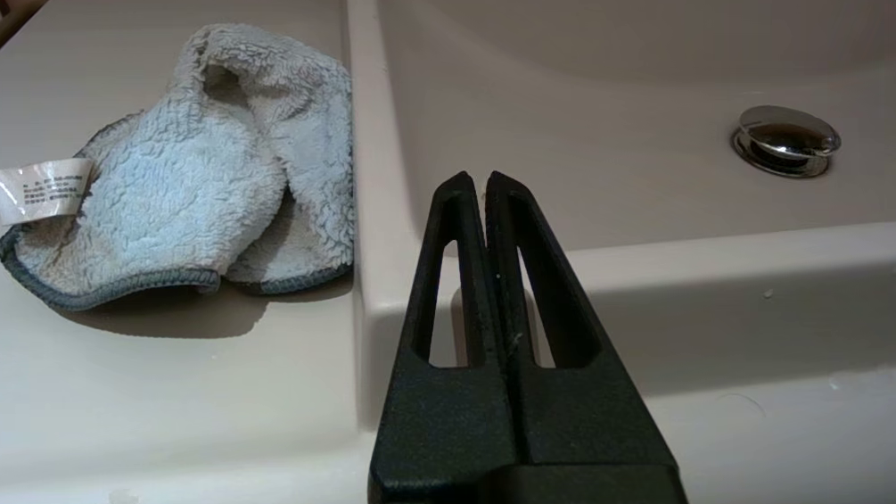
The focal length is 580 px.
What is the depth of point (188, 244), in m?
0.19
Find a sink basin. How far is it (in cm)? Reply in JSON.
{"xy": [576, 33], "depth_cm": 43.6}
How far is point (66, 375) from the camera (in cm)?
19.8
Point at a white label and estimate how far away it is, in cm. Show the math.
Location: (41, 189)
Opposite edges: (41, 162), (50, 216)
Size in pixels = √((50 − 41)² + (216 − 162)²) = 55 px
Actual size ≈ 2.0 cm
Distance = focal length × actual size / size in pixels = 580 × 2.0 / 55 = 21.1 cm
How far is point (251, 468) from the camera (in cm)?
17.4
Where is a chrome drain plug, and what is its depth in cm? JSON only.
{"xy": [786, 140], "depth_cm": 38.9}
